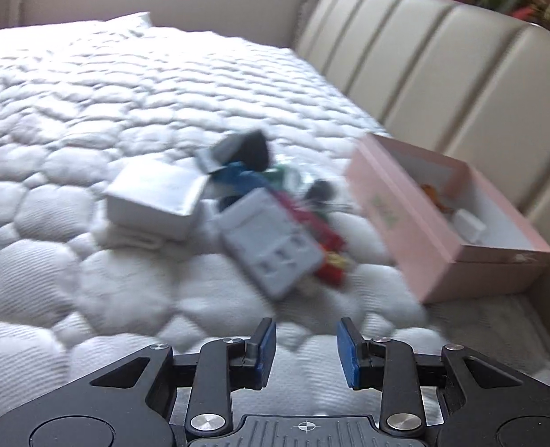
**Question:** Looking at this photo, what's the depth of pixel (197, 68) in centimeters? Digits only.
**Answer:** 62.9

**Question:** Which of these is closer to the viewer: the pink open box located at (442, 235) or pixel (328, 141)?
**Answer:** pink open box located at (442, 235)

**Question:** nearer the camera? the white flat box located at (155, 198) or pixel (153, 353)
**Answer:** pixel (153, 353)

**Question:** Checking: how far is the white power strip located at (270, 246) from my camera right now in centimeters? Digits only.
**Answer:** 23.4

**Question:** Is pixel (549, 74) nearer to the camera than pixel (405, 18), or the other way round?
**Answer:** pixel (549, 74)

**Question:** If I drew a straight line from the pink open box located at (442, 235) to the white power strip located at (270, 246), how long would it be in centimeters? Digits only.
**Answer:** 13.7

